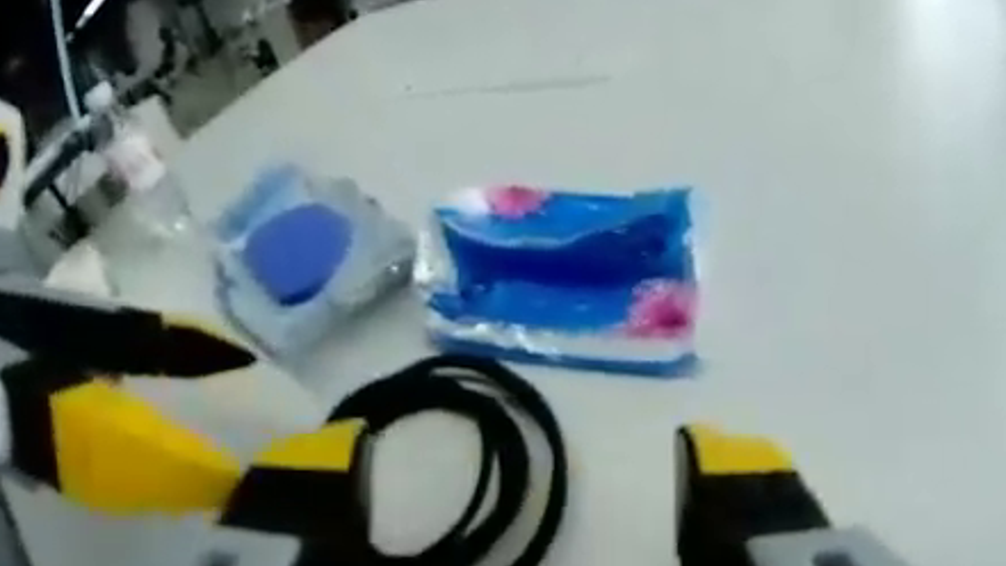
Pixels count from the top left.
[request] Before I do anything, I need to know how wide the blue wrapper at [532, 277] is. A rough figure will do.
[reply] around 5 inches
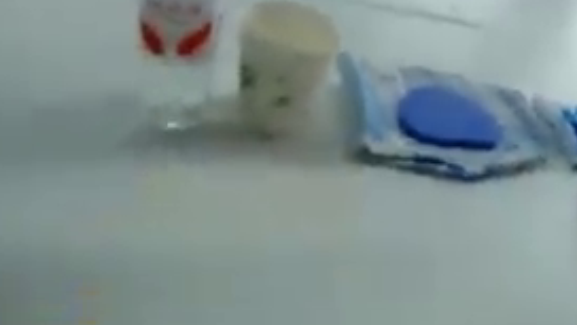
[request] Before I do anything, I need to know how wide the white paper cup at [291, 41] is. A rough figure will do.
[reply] around 2 inches
